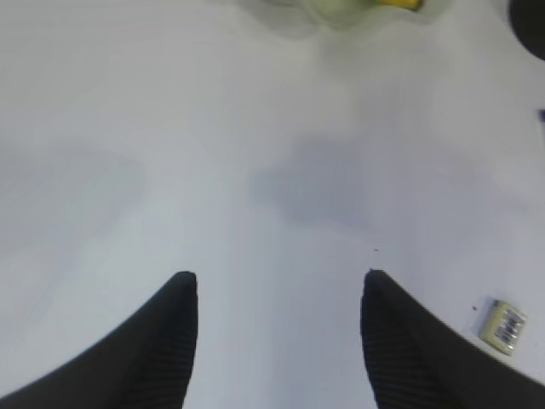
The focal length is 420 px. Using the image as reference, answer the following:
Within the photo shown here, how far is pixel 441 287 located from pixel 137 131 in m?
0.253

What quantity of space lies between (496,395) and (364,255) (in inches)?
9.93

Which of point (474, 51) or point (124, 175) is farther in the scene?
point (474, 51)

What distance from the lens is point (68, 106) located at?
29.9cm

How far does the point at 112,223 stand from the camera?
0.289 meters

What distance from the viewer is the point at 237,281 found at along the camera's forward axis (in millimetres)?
295

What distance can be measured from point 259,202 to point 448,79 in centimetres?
19.1

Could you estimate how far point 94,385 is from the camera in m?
0.067

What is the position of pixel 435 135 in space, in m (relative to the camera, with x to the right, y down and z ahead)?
(0.132, -0.045, 0.341)

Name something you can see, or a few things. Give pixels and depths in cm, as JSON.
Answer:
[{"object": "eraser", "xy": [502, 325], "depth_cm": 31.7}]

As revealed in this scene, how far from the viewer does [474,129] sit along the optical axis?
34.7 centimetres

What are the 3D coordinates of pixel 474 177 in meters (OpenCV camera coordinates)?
(0.162, -0.010, 0.339)

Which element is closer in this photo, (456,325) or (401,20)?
(456,325)

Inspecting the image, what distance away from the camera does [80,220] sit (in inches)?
11.27

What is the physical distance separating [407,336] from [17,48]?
0.328 m

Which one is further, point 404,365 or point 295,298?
point 295,298

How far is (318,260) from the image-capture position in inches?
12.08

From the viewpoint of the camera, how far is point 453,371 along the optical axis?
0.071 metres
